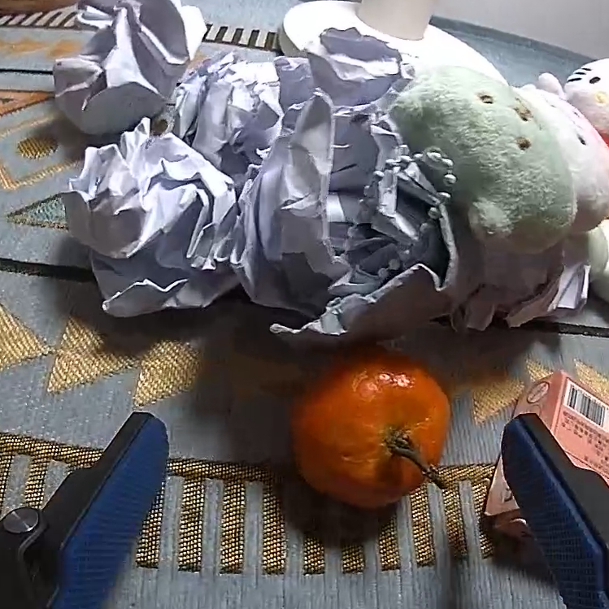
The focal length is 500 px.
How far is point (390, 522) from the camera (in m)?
0.13
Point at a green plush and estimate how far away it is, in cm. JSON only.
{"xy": [485, 157], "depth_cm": 10.1}
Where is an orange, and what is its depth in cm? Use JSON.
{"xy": [368, 431], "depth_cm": 10.8}
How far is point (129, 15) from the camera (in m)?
0.17
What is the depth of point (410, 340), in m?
0.17
